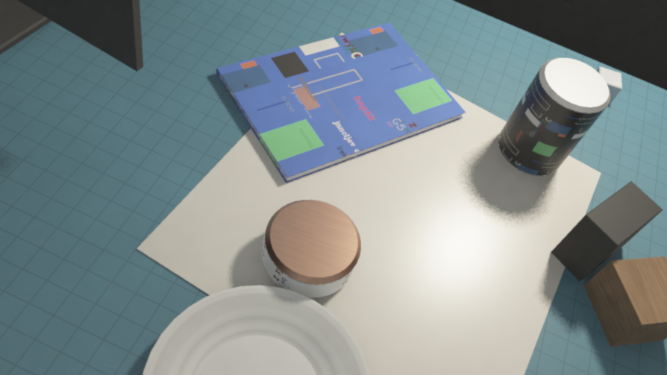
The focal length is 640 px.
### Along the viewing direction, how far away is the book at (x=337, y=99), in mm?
690

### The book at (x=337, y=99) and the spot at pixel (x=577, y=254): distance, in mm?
289

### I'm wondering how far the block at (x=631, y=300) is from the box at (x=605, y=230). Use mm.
64

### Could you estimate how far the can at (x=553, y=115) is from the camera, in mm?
623

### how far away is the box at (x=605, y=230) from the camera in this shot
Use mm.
577

